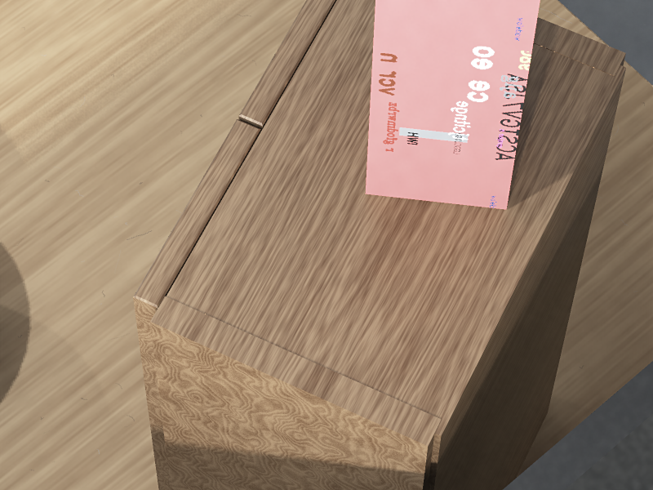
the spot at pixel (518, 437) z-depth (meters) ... 1.56
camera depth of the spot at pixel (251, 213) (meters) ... 1.24
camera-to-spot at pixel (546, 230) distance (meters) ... 1.25
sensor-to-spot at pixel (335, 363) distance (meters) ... 1.20
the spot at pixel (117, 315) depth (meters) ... 1.72
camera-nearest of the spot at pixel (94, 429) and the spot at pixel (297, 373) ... spot at pixel (297, 373)
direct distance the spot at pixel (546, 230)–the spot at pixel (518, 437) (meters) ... 0.34
